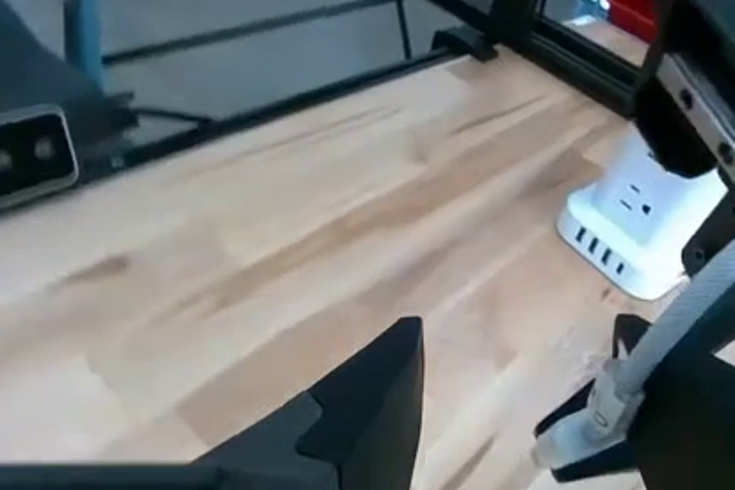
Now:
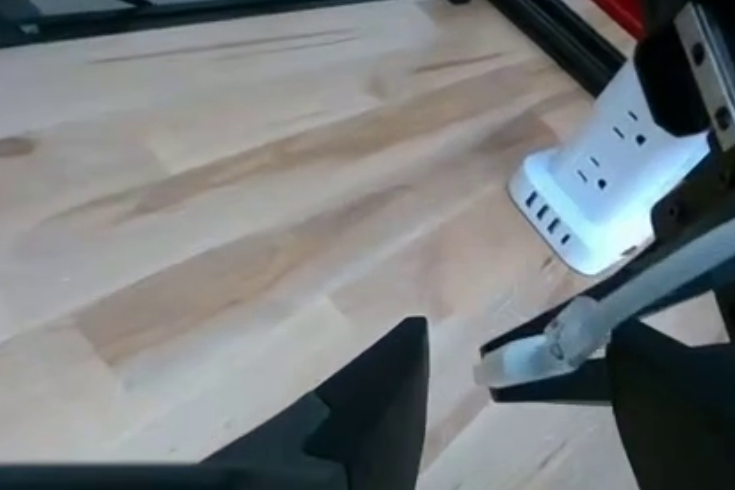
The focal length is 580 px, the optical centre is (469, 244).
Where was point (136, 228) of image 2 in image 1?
[220, 321]
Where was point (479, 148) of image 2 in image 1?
[525, 193]
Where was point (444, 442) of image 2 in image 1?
[525, 485]
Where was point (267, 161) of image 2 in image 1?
[328, 240]
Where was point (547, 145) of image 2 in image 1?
[590, 179]
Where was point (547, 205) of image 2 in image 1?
[596, 238]
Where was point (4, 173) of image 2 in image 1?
[108, 289]
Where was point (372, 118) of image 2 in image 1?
[418, 184]
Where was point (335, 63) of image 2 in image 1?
[378, 139]
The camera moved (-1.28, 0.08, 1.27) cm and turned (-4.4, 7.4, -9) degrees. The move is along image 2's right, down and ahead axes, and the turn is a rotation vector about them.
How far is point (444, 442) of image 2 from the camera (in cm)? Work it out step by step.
Same point in image 1: (525, 485)
Lens distortion: small
With the camera's turn undone = (525, 485) rotated by (4.4, -7.4, 9) degrees = (416, 434)
Shift in x = 416 − 444 = -28 px
Pixels from centre = 416 − 469 = -53 px
Depth = (focal length × move right − pixels from centre × move ahead) ÷ shift = (580 × (-1.28) − (-53) × 1.27) ÷ (-28) = (-742.4 − (-67.31)) ÷ (-28) = -675.09 ÷ (-28) = 24.1 cm
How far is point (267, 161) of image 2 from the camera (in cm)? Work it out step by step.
Same point in image 1: (328, 240)
Lens distortion: small
With the camera's turn undone = (328, 240) rotated by (4.4, -7.4, 9) degrees = (251, 165)
Shift in x = 251 − 267 = -16 px
Pixels from centre = 251 − 469 = -218 px
Depth = (focal length × move right − pixels from centre × move ahead) ÷ shift = (580 × (-1.28) − (-218) × 1.27) ÷ (-16) = (-742.4 − (-276.86)) ÷ (-16) = -465.54 ÷ (-16) = 29.1 cm
